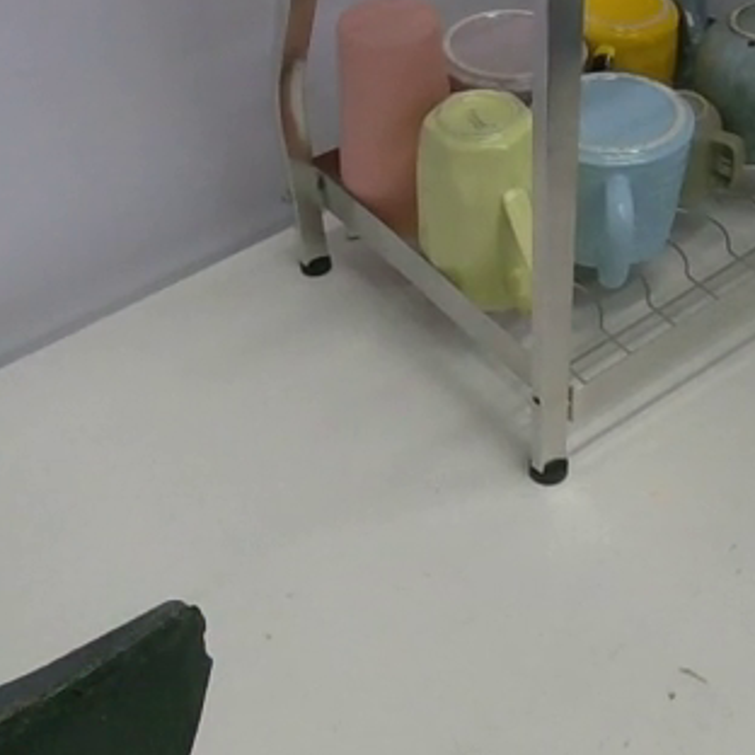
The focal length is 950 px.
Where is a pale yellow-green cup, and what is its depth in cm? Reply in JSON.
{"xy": [475, 141], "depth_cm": 51.8}
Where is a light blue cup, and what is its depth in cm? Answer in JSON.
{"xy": [635, 119], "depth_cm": 56.9}
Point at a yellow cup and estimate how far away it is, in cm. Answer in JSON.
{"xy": [630, 20], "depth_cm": 64.6}
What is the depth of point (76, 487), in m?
0.572
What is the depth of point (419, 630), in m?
0.501
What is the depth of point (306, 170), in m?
0.635
